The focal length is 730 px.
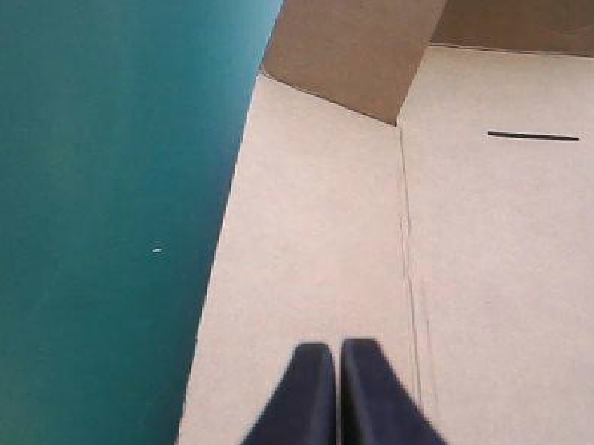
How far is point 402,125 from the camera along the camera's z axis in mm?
491

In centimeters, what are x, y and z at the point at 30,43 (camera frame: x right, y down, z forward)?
(-19.9, -13.5, 56.2)

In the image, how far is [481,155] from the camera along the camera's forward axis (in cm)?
46.8

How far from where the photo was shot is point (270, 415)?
0.09m

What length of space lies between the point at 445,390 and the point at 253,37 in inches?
13.79

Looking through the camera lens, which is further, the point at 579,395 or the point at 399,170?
the point at 399,170

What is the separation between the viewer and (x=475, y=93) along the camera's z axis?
0.53 m

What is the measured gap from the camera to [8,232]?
15.83 inches

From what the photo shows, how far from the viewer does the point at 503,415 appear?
0.32 meters

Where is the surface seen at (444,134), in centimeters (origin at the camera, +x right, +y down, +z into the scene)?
(9.8, -5.9, 48.4)

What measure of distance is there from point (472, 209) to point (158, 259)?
181 mm

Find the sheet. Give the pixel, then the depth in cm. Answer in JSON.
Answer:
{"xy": [530, 283], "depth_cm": 38.0}

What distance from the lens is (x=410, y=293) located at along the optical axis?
1.215ft

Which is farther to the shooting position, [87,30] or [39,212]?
[87,30]

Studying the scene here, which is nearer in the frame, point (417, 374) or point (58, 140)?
point (417, 374)

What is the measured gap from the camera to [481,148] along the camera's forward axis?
0.47 m

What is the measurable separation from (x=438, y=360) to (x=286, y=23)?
0.721 feet

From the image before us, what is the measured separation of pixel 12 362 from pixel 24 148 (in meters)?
0.17
